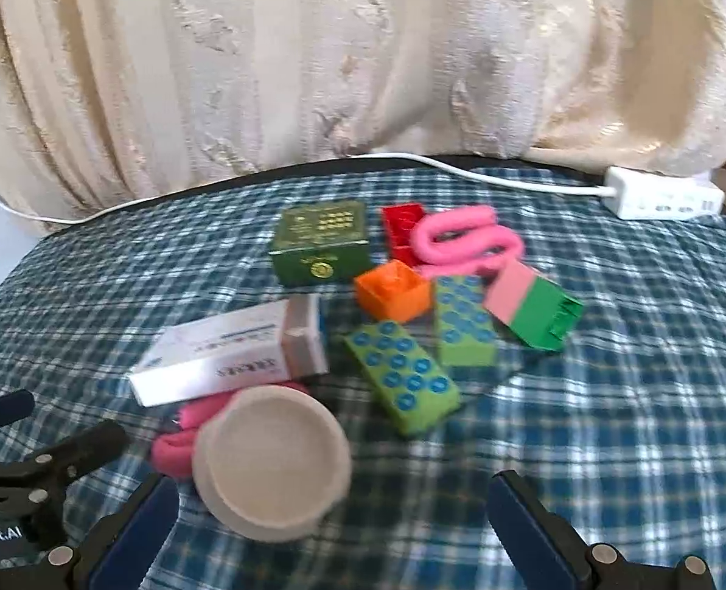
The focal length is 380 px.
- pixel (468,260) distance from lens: 0.231 meters
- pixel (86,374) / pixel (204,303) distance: 0.111 meters
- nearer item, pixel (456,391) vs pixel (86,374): Pixel (456,391)
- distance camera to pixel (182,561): 0.118 meters
